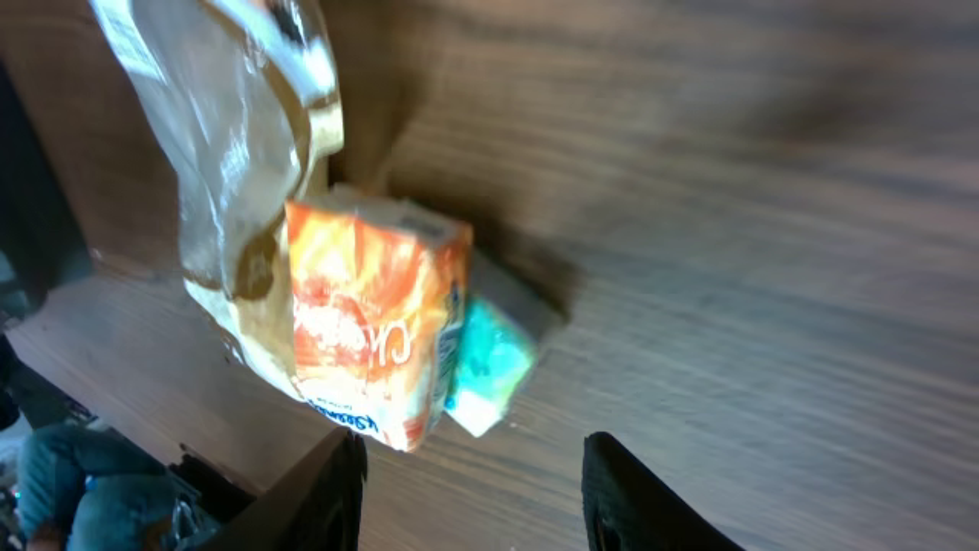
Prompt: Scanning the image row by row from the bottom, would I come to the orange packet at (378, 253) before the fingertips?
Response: No.

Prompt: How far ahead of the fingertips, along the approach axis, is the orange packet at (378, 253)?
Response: 5.6 centimetres.

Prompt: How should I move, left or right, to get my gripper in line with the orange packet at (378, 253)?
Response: Left.

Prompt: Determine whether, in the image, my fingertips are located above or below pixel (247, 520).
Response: Above.

